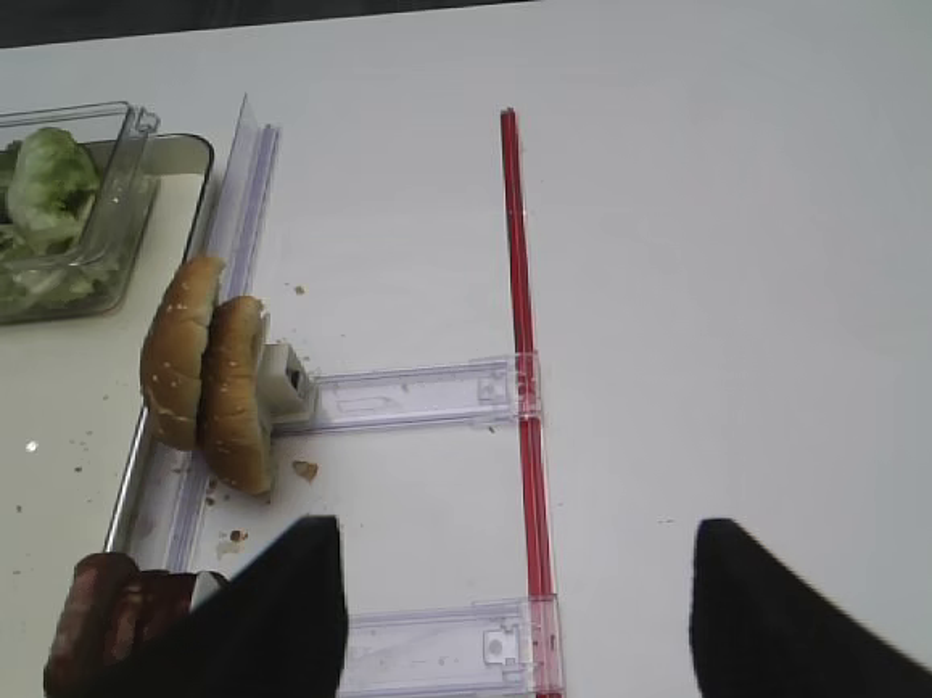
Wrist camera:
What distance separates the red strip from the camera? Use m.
It's about 0.387 metres away.
